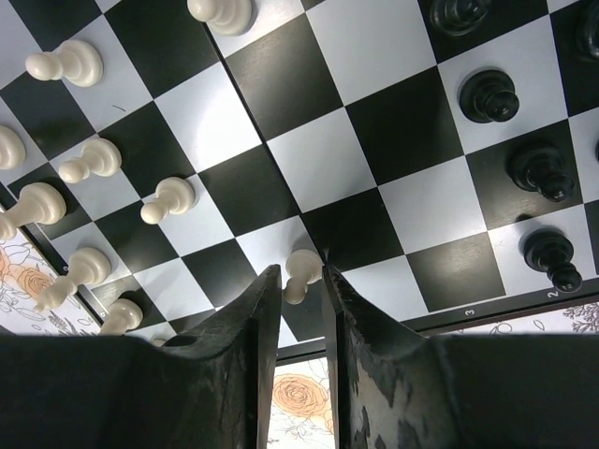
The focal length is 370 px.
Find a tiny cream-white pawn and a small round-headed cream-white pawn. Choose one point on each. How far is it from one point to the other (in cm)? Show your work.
Tiny cream-white pawn: at (175, 196), depth ≈ 14.5 cm
Small round-headed cream-white pawn: at (304, 264), depth ≈ 14.9 cm
Gap in the image plane ≈ 5.8 cm
Depth gap = 14.9 − 14.5 = 0.4 cm
Distance = √(gap in the image plane² + depth gap²) = √(5.8² + 0.4²) = 5.8 cm
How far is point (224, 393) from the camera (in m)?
0.058
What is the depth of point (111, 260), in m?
0.180
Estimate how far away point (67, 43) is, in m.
0.130
